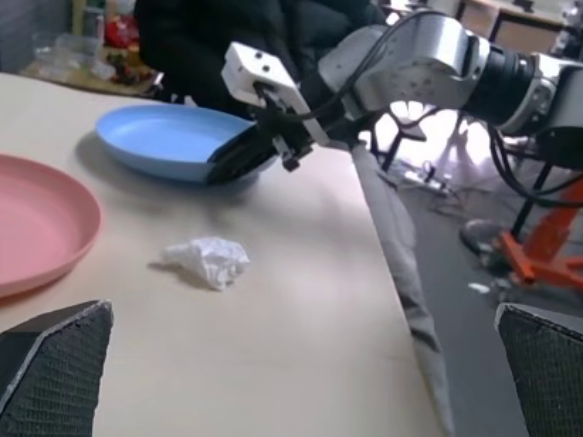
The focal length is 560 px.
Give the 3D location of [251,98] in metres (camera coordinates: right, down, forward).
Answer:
(-0.033, -0.097, 0.464)

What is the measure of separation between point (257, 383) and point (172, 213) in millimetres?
202

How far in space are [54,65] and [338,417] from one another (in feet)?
3.91

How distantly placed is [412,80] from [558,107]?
0.12 meters

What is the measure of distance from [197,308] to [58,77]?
99.6 cm

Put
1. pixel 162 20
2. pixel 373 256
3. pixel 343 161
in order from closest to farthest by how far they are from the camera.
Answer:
pixel 373 256, pixel 343 161, pixel 162 20

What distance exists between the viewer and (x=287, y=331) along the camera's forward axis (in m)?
0.38

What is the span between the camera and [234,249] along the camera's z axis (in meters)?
0.42

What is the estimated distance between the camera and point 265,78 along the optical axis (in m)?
0.45

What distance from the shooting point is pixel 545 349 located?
0.09 meters

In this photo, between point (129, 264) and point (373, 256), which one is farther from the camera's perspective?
point (373, 256)

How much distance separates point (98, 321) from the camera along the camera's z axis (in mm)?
91

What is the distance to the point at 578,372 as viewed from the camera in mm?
80

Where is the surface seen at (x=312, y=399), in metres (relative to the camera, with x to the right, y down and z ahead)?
(0.013, 0.108, 0.325)

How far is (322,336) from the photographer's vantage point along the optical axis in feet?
1.24

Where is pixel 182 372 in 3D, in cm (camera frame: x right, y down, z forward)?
(-6.4, 9.1, 31.9)

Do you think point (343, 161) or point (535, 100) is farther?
point (343, 161)

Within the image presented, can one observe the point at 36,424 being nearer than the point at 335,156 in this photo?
Yes

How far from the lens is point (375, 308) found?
424 mm

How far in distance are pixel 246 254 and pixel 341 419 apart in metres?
0.15

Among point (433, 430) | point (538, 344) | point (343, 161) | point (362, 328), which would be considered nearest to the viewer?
point (538, 344)

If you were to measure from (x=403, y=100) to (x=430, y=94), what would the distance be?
0.02 metres

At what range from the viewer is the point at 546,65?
17.95 inches
